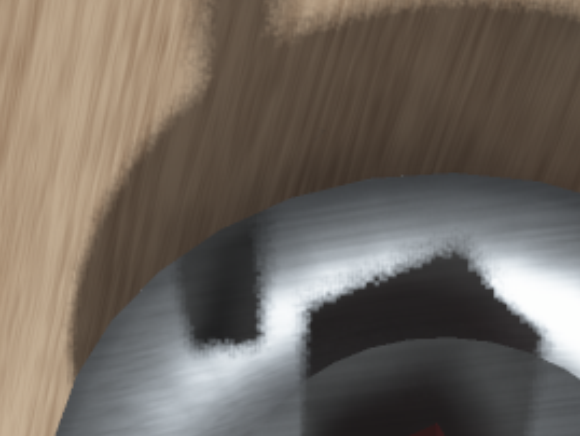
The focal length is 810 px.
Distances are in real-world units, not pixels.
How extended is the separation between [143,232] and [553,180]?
75 mm

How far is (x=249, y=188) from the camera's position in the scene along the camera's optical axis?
147mm

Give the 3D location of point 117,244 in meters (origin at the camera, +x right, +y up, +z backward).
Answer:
(-0.031, -0.005, -0.155)

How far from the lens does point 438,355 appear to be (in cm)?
14.5

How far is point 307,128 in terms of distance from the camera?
0.142 m

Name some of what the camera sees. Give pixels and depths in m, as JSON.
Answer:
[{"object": "plate", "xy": [525, 372], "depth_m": 0.143}]

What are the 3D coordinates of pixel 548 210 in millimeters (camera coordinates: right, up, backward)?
(41, 1, -123)

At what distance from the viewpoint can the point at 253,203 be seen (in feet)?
0.485

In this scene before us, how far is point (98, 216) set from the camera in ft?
0.507

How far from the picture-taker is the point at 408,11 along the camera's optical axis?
133 millimetres

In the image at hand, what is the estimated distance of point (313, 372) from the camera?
0.151 m

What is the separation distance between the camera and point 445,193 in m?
0.126
